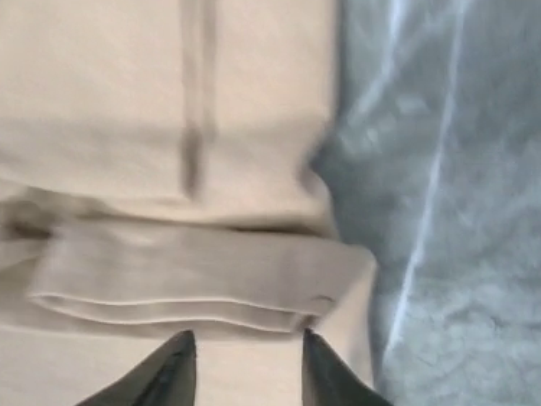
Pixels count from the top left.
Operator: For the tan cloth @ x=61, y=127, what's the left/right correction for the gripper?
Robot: left by 7.4 centimeters
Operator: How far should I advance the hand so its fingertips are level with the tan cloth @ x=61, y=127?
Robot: about 10.0 centimeters
